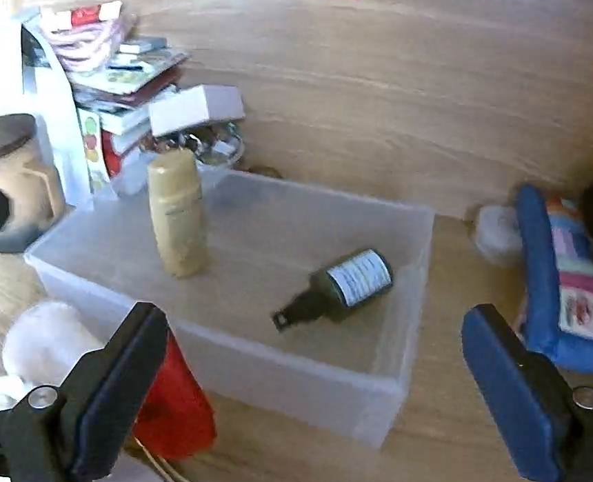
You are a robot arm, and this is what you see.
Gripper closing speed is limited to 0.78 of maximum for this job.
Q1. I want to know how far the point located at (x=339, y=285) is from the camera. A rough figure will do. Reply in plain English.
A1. 30cm, roughly.

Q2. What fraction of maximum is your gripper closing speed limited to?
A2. It is limited to 0.78 of maximum.

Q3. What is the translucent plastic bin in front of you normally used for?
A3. It is normally used for storing and organising items.

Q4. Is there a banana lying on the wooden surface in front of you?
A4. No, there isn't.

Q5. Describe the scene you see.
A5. A translucent plastic bin sits on a wooden surface, holding an upright tan bottle and a dark bottle with a white label lying on its side. Books, a small white box and other clutter are piled behind it on the left, and a blue item with a colourful panel is on the right. Something red and white is in the foreground near the left gripper finger.

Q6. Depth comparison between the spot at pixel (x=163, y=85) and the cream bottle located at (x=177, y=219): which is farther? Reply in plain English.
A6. The spot at pixel (x=163, y=85), it's more distant.

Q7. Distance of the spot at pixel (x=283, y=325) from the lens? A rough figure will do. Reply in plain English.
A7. Roughly 29cm from the viewpoint.

